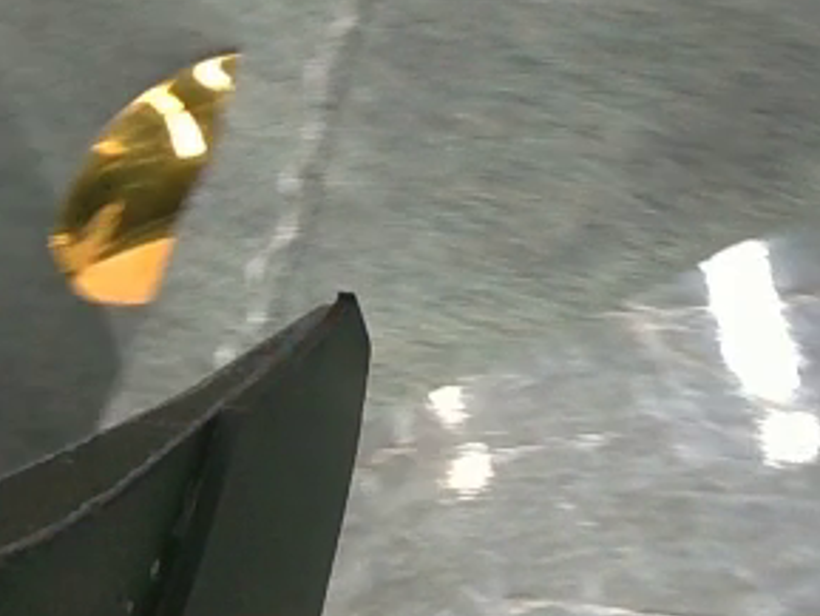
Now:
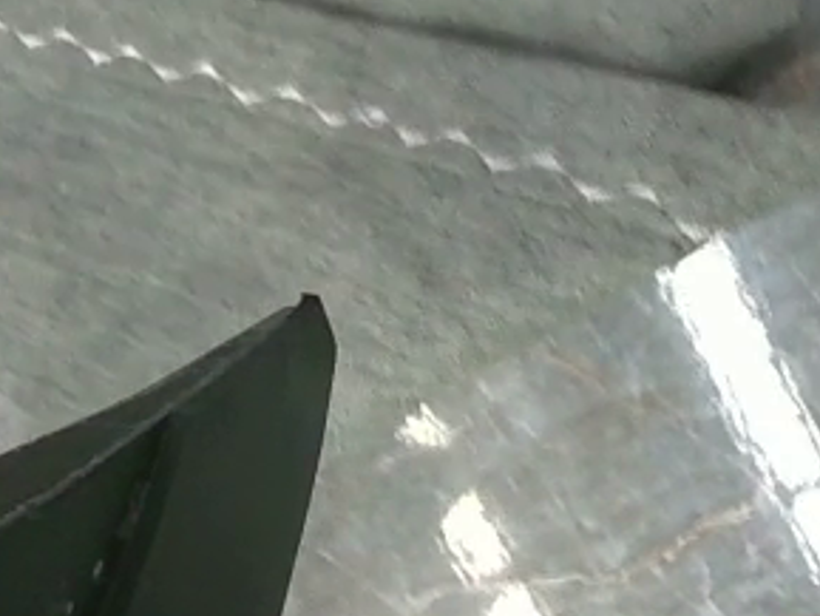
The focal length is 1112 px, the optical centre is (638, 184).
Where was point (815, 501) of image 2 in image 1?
out of view
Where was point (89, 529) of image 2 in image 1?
on the gripper
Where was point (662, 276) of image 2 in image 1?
out of view
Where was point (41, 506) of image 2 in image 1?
on the gripper
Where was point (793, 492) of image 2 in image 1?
out of view
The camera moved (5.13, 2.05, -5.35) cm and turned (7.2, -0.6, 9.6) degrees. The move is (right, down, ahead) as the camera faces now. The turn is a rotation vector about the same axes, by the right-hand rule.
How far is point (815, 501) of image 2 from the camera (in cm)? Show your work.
Same point in image 1: out of view, so can't triangulate
Estimated depth ≈ 25.0 cm
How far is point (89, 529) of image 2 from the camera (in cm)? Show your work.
Same point in image 1: it moves with the camera, so can't triangulate
Estimated depth ≈ 8.4 cm
